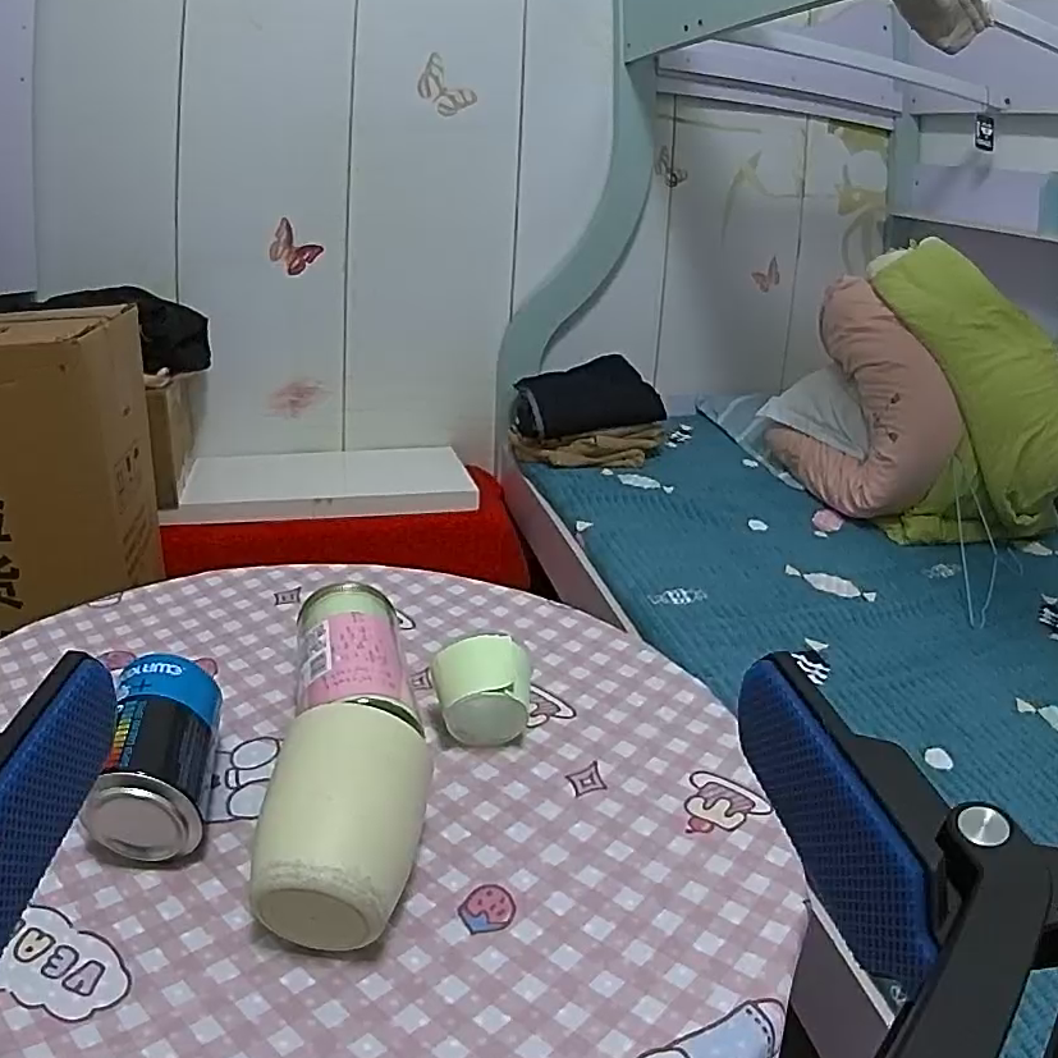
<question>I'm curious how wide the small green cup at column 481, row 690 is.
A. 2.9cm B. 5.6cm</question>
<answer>B</answer>
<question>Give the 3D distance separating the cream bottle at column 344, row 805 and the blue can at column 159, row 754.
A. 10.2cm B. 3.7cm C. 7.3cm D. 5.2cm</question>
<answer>A</answer>
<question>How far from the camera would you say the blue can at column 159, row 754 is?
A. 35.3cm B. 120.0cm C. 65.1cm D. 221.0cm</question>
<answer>A</answer>
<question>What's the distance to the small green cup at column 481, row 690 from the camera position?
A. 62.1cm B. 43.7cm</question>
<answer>B</answer>
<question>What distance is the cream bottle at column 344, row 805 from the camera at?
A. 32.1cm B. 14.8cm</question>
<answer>A</answer>
